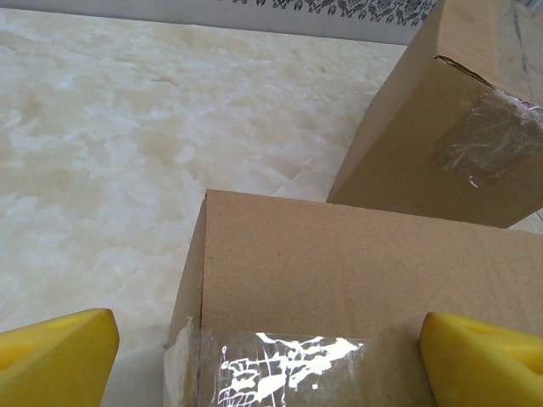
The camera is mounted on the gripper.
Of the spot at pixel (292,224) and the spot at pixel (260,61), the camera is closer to the spot at pixel (292,224).
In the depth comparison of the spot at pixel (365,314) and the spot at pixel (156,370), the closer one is the spot at pixel (365,314).
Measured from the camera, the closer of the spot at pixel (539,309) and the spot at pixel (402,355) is the spot at pixel (402,355).
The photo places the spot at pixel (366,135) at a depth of 32 centimetres.
